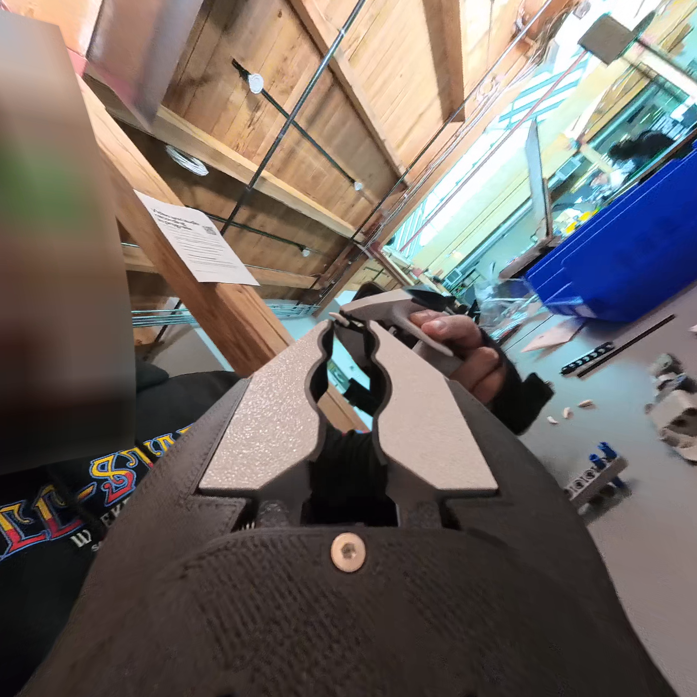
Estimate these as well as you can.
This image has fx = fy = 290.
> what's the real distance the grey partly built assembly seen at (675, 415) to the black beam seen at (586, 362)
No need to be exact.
19 cm
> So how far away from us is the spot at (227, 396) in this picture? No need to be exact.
9 cm
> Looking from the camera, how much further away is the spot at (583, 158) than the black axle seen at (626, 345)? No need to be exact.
399 cm
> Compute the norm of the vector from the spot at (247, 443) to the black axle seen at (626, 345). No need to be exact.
37 cm
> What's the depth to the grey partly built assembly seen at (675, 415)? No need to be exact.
16 cm
